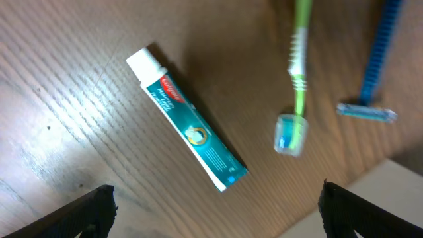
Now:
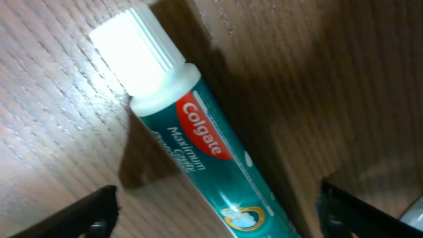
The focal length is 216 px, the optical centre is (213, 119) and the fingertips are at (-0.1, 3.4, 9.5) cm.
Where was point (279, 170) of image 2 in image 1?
[211, 116]
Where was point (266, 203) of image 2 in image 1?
[205, 127]
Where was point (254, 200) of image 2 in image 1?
[199, 124]
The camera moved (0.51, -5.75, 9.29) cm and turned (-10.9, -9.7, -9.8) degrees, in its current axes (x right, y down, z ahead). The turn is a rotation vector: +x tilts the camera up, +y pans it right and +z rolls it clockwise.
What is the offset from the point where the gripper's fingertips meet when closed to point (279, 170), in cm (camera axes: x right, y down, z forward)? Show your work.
In image 1: (211, 116)
Lens distortion: small
Corrected for the turn = (211, 116) rotated by (10.9, 9.7, 9.8) degrees = (252, 77)
Disparity in y = 77 - 170 = -93 px
Pixels from centre = 77 - 119 = -42 px
Depth = (focal length · move down - pixels from centre · move ahead) / disparity = (216 · (-5.75) - (-42) · 9.29) / (-93) = (-1242 - (-390.18)) / (-93) = -851.82 / (-93) = 9.2 cm
Right of the camera = (x - centre x) · depth / focal length = (279 - 213) · 9.2 / 216 = 2.8 cm
Down from the camera = (y - centre y) · depth / focal length = (170 - 119) · 9.2 / 216 = 2.2 cm
Offset = (right, down, depth) - fingertips = (2.8, 2.2, 9.2) - (-0.1, 3.4, 9.5) = (2.9, -1.2, -0.3) cm
Between the fingers? maybe
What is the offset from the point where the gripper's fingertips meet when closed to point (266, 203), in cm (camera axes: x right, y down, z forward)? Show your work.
In image 1: (205, 127)
Lens distortion: small
Corrected for the turn = (205, 127) rotated by (10.9, 9.7, 9.8) degrees = (244, 87)
Disparity in y = 87 - 203 = -116 px
Pixels from centre = 87 - 119 = -32 px
Depth = (focal length · move down - pixels from centre · move ahead) / disparity = (216 · (-5.75) - (-32) · 9.29) / (-116) = (-1242 - (-297.28)) / (-116) = -944.72 / (-116) = 8.1 cm
Right of the camera = (x - centre x) · depth / focal length = (266 - 213) · 8.1 / 216 = 2.0 cm
Down from the camera = (y - centre y) · depth / focal length = (203 - 119) · 8.1 / 216 = 3.1 cm
Offset = (right, down, depth) - fingertips = (2.0, 3.1, 8.1) - (-0.1, 3.4, 9.5) = (2.1, -0.3, -1.4) cm
Between the fingers? maybe
